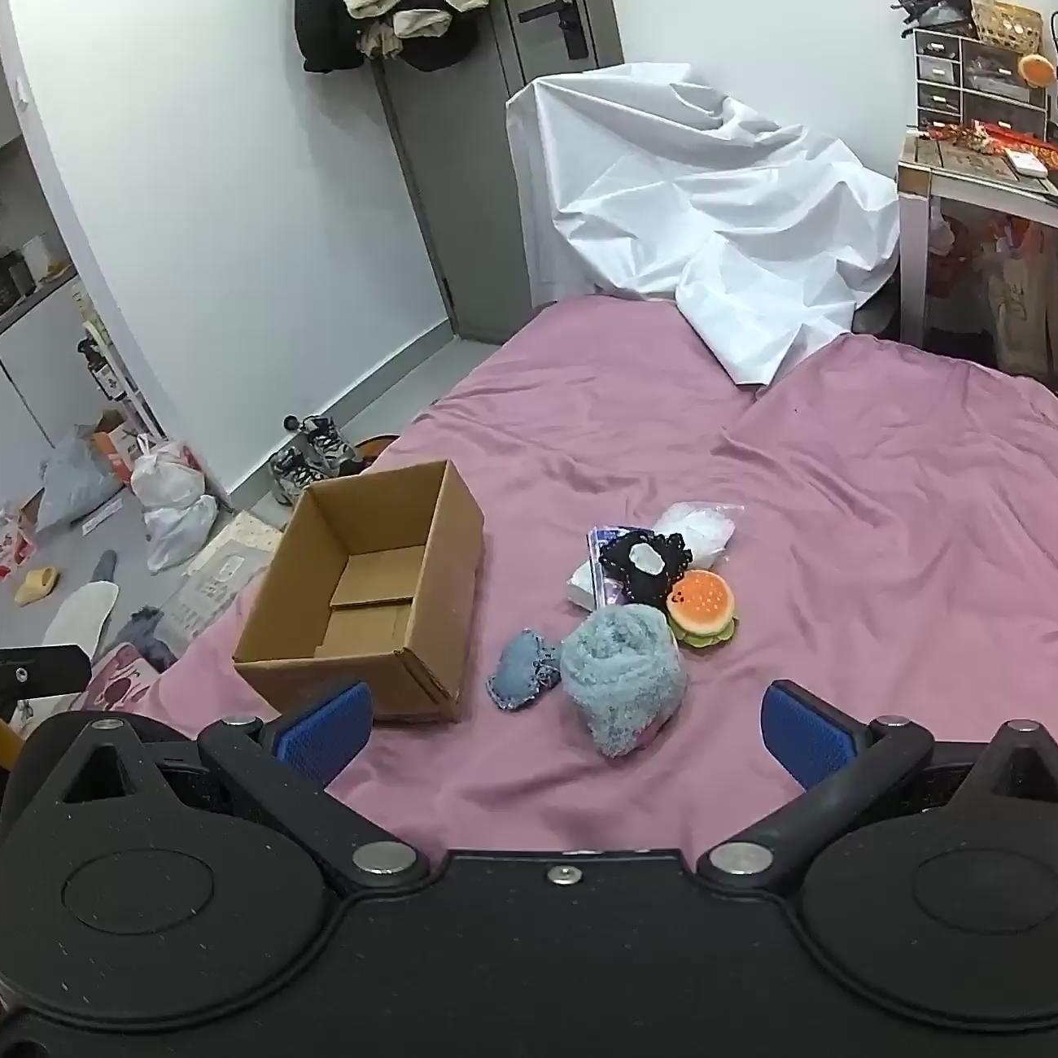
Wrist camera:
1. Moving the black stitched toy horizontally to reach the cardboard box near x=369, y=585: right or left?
left
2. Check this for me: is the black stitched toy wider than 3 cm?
yes
